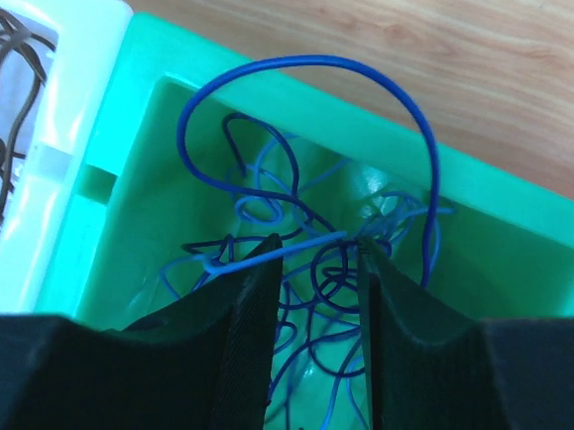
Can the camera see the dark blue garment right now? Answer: no
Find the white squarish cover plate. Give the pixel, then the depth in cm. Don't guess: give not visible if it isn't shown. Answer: not visible
